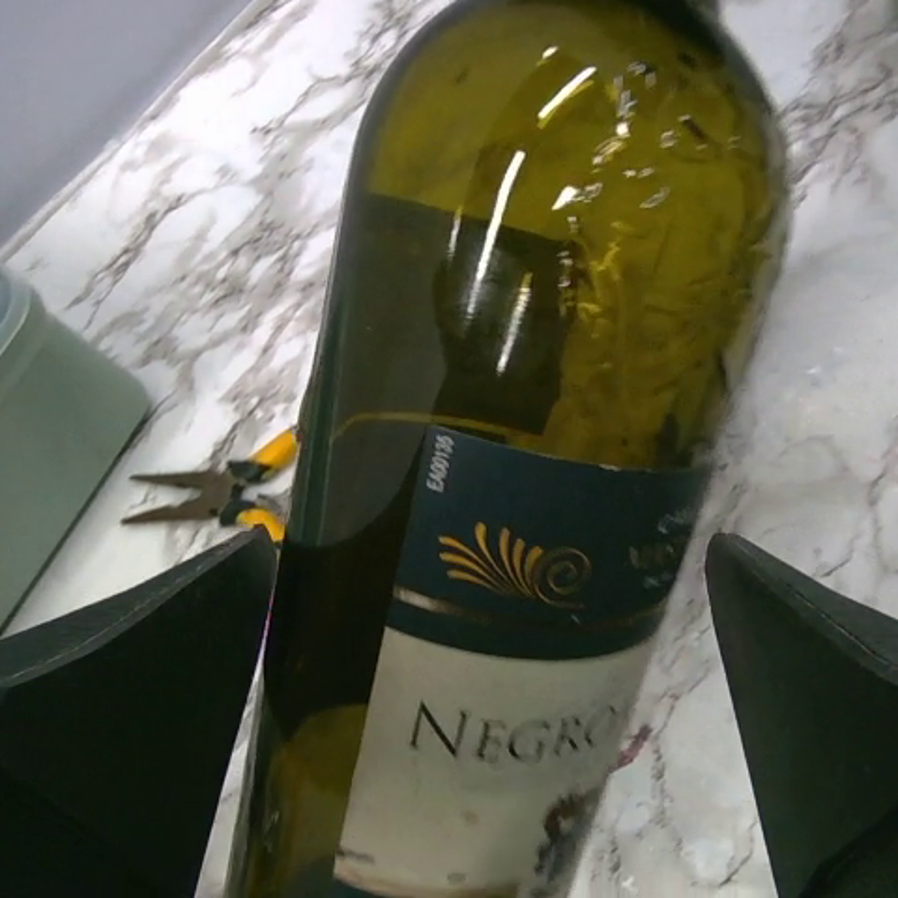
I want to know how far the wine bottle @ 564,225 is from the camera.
approx. 10.4 cm
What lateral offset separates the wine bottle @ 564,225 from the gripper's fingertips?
right: 1.3 cm
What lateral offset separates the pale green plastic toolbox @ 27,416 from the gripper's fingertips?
left: 22.7 cm
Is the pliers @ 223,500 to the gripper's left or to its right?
left
